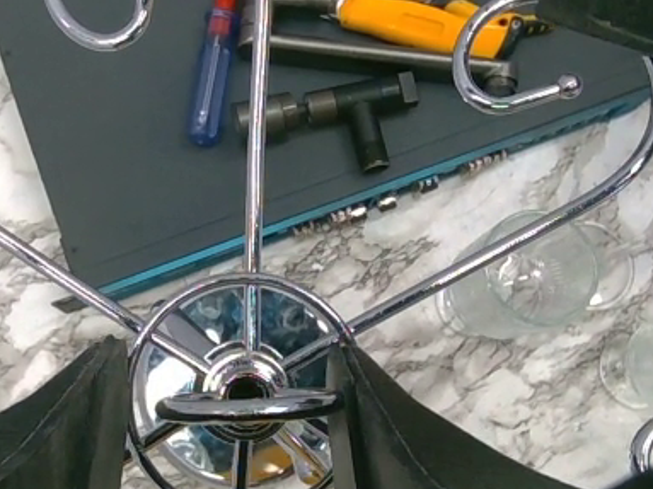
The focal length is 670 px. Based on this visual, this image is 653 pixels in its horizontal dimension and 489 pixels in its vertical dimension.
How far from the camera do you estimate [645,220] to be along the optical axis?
0.534m

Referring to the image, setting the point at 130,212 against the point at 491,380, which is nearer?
the point at 130,212

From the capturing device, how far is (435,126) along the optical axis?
0.482 m

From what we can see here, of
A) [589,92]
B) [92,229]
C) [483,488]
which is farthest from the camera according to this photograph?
[589,92]

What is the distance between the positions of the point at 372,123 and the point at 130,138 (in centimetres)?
16.6

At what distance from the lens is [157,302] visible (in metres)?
0.468

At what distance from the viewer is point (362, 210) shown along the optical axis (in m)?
0.487

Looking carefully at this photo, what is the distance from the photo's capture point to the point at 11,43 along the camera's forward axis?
0.461 m

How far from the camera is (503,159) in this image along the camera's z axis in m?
0.531

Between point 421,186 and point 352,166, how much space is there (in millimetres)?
53

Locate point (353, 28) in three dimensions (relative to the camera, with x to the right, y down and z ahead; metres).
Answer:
(0.018, -0.153, 0.484)

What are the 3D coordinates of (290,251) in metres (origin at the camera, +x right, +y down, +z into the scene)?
(-0.027, 0.005, 0.493)

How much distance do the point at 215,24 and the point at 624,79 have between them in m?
0.298

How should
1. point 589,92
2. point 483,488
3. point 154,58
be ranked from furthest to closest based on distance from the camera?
point 589,92
point 154,58
point 483,488

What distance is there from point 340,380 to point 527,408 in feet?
1.302

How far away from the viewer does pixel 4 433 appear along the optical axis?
3.38 inches

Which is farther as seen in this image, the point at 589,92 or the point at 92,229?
the point at 589,92

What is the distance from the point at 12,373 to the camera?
1.466ft

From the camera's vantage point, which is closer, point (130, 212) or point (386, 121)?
point (130, 212)

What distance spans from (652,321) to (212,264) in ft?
1.074

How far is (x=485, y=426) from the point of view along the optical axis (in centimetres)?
48.0

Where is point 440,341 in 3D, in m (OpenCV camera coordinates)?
(0.082, 0.070, 0.490)

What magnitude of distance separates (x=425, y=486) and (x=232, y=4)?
1.480 feet
